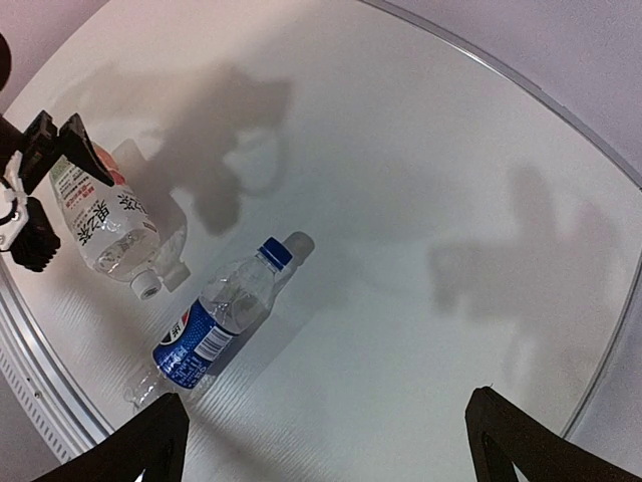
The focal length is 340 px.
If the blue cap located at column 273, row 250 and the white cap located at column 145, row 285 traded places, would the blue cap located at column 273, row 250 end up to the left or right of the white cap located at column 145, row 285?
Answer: Left.
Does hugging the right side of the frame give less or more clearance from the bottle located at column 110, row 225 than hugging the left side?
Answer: More.
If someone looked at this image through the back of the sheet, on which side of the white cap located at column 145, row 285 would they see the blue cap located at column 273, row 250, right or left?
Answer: Left.
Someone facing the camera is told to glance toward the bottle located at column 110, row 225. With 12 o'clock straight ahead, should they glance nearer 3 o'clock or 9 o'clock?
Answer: 3 o'clock.
